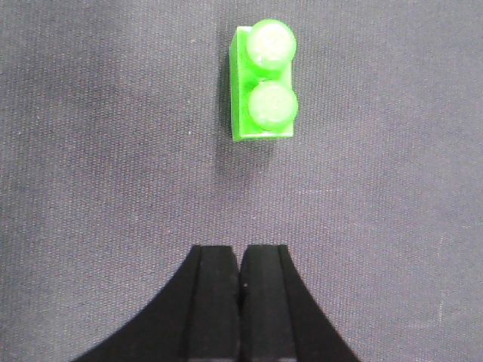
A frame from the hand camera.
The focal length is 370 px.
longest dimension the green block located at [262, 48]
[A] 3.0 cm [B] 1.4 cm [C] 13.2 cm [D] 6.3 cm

[D]

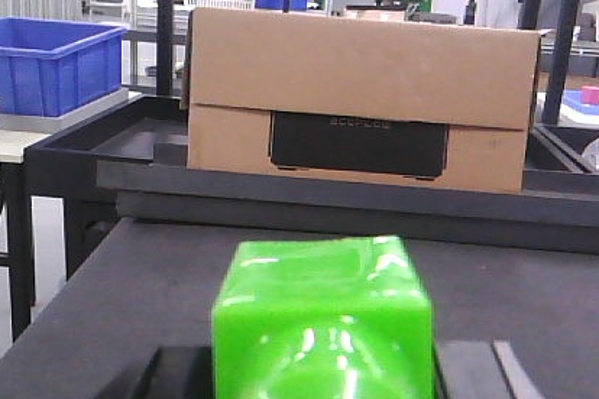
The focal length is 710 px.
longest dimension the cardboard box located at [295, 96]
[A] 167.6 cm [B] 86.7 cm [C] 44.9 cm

[C]

